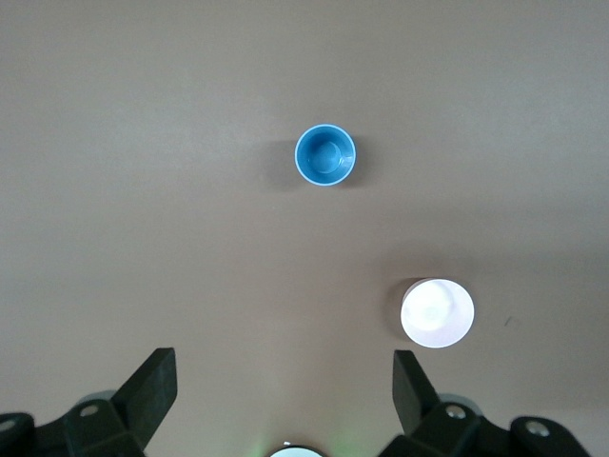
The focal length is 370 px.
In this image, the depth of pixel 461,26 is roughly 0.557 meters.
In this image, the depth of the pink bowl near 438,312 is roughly 0.633 meters.
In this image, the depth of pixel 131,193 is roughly 0.620 meters.
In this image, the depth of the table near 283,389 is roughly 0.674 meters.
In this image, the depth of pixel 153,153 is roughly 0.608 meters.
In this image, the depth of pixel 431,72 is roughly 0.570 meters.
